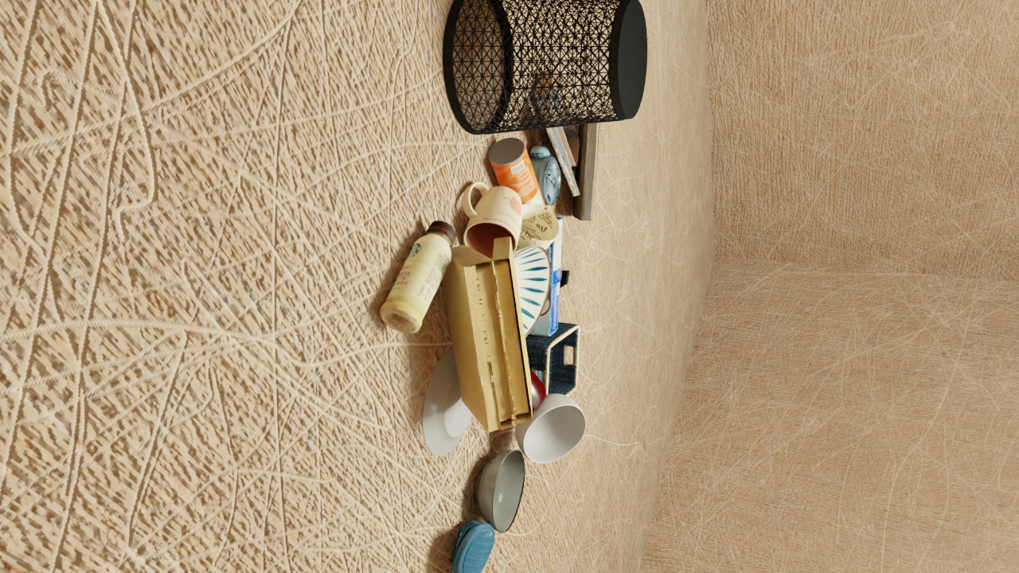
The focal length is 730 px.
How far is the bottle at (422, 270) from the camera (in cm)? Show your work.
Opposite edges: (448, 223), (394, 330)
Actual span ≈ 16.1 cm
Span in pixels = sqrt((448 - 394)^2 + (330 - 223)^2) = 120 px
Depth = focal length * actual span / span in pixels = 730 * 16.1 / 120 = 97.9 cm
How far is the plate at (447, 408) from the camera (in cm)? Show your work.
Opposite edges: (451, 348), (437, 456)
Actual span ≈ 17.2 cm
Span in pixels = sqrt((451 - 437)^2 + (456 - 348)^2) = 109 px
Depth = focal length * actual span / span in pixels = 730 * 17.2 / 109 = 115.2 cm
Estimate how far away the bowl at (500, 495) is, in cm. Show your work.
Opposite edges: (515, 449), (496, 530)
Actual span ≈ 14.8 cm
Span in pixels = sqrt((515 - 496)^2 + (530 - 449)^2) = 83 px
Depth = focal length * actual span / span in pixels = 730 * 14.8 / 83 = 130.2 cm
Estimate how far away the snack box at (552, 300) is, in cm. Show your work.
Opposite edges: (562, 219), (539, 336)
Actual span ≈ 22.9 cm
Span in pixels = sqrt((562 - 539)^2 + (336 - 219)^2) = 119 px
Depth = focal length * actual span / span in pixels = 730 * 22.9 / 119 = 140.5 cm
